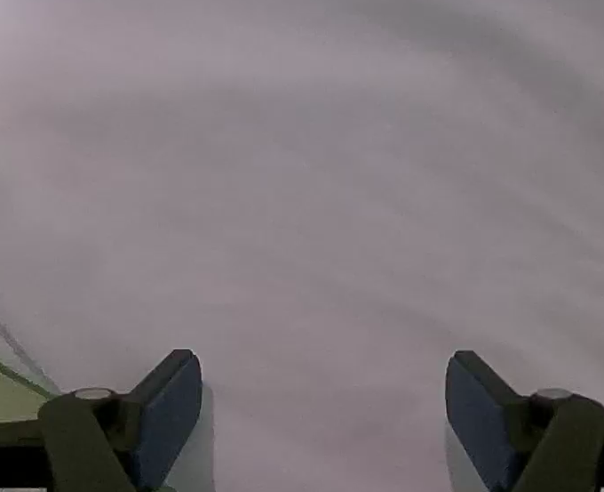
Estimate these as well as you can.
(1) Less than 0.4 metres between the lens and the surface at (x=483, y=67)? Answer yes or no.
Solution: Yes
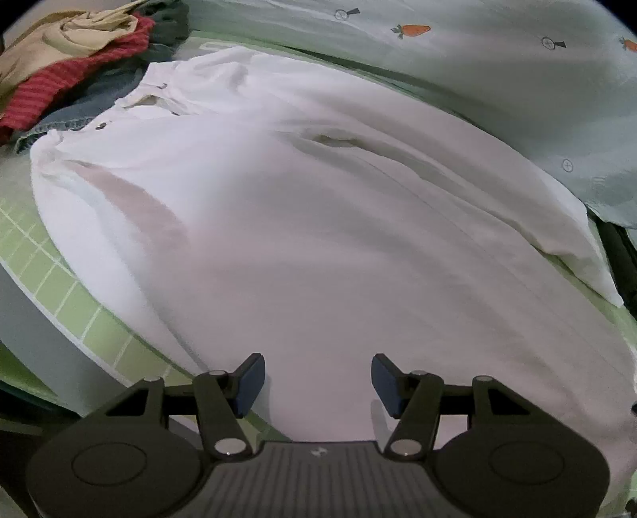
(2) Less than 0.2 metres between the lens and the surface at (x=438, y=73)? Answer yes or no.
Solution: No
